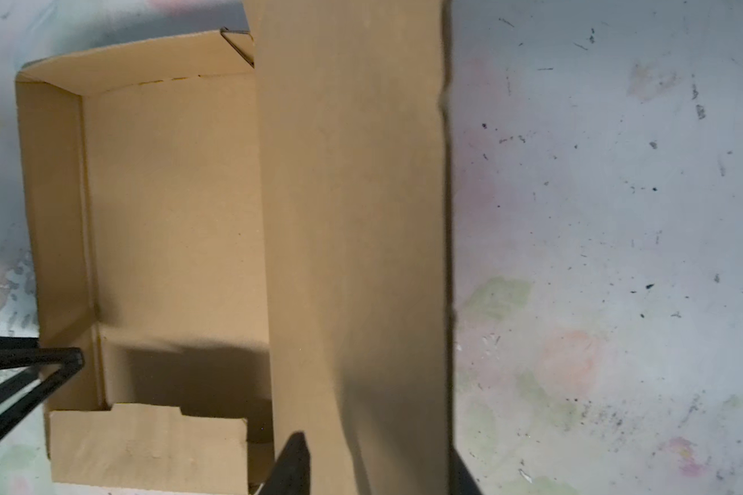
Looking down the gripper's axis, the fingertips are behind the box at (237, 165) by 21.8 cm.
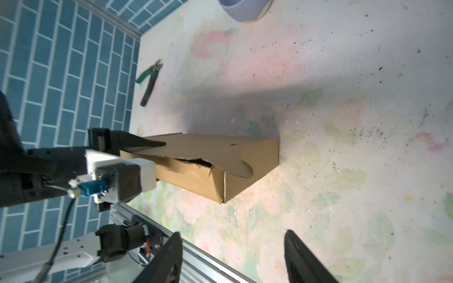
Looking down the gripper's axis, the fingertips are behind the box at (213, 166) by 7.5 cm.
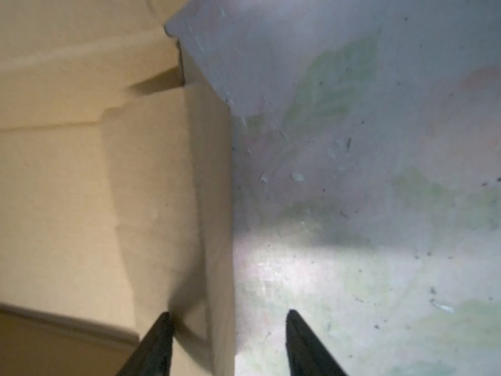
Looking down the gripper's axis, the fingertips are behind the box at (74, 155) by 7.7 cm.
